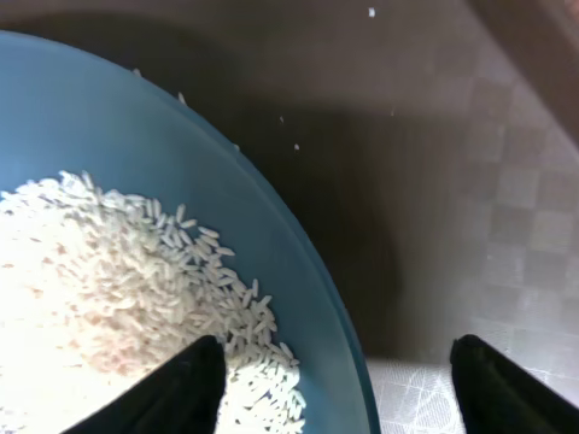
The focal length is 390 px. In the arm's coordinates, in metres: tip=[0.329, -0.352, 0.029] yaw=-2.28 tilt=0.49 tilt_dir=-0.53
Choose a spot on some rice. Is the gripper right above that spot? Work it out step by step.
Rice: pixel (89, 287)
Spot straight below the gripper: (332, 356)
Gap right in the image ≈ -0.084 m
Gap up in the image ≈ 0.011 m
Image right, in the arm's axes = (cos(yaw), sin(yaw)) = (cos(-2.28), sin(-2.28)) = (-0.651, -0.759)
Image up, in the arm's axes = (-sin(yaw), cos(yaw)) = (0.759, -0.651)
Move = gap right × image right + gap up × image up = -0.084 × (-0.651, -0.759) + 0.011 × (0.759, -0.651) = (0.063, 0.057) m
New position = tip + move = (0.329, -0.352) + (0.063, 0.057) = (0.392, -0.295) m
Distance to move = √(0.063² + 0.057²) = 0.085 m
Lined up (within 0.02 m)? 0.085 ≥ 0.02, so no
